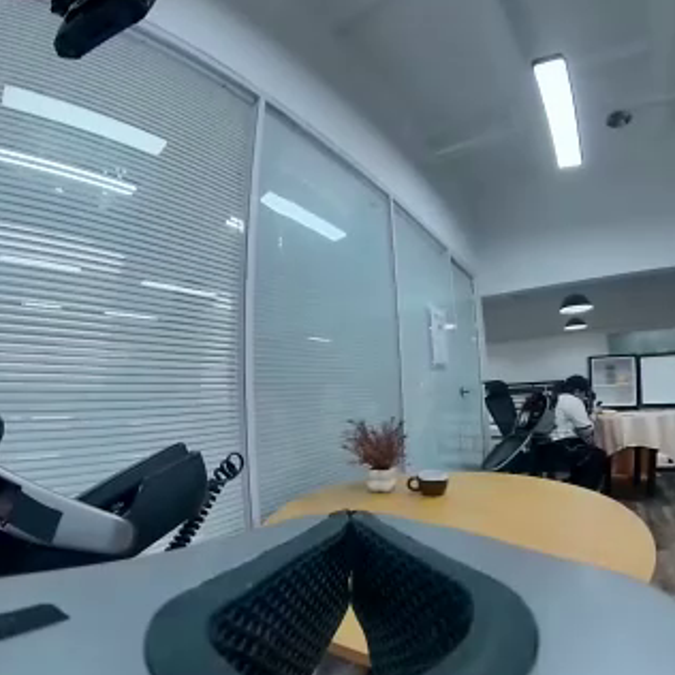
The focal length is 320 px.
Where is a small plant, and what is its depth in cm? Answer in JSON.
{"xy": [377, 447], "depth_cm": 106.2}
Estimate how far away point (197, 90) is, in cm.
92.7
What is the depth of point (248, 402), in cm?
103.8
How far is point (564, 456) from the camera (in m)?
2.094
